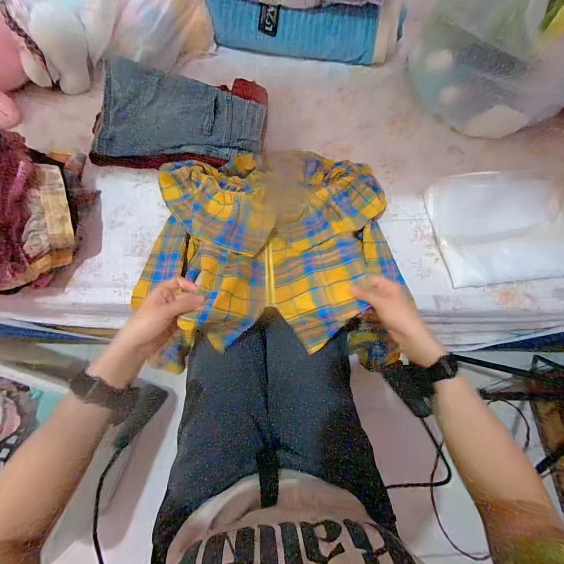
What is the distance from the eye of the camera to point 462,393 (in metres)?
0.342

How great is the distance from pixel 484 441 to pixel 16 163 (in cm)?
73.9

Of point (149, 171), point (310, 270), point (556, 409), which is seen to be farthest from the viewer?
point (556, 409)

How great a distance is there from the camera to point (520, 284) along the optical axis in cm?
56.3

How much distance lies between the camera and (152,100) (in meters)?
0.602

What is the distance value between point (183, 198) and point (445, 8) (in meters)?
0.683

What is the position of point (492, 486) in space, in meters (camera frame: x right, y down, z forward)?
(0.236, 0.229, 0.309)

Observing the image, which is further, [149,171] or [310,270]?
[149,171]

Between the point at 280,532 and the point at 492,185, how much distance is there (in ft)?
2.435

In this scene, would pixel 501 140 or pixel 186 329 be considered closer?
pixel 186 329

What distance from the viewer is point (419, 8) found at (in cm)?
89.4

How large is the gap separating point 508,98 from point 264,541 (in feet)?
3.084

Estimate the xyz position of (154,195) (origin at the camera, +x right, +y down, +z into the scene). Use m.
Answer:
(-0.273, -0.185, 0.590)

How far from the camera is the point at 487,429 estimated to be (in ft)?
1.061

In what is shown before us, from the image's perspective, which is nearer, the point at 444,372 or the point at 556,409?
the point at 444,372

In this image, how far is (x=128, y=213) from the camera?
1.859 ft

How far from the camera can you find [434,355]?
354 millimetres

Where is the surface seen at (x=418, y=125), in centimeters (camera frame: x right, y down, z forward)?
(34.7, -39.6, 70.0)

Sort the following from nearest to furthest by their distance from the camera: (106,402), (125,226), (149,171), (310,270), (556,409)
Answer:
(106,402), (310,270), (125,226), (149,171), (556,409)

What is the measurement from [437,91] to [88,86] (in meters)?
0.838

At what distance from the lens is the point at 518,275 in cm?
56.2

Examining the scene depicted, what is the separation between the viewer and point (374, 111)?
2.311 feet

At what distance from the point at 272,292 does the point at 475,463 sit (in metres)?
0.349
